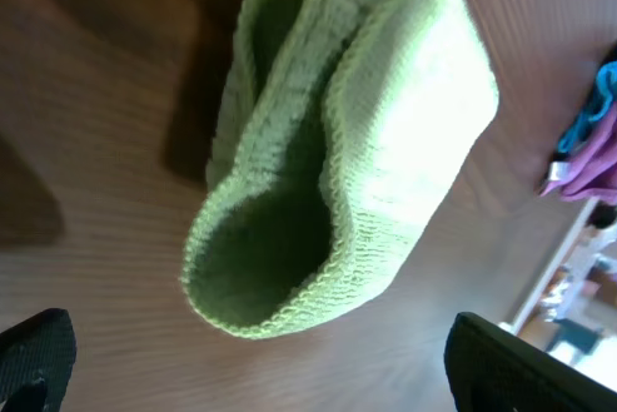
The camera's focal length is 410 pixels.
How far must the fingertips go to be at the cloth at [304, 112]?
1: 5.3 centimeters 2: 11.2 centimeters
1
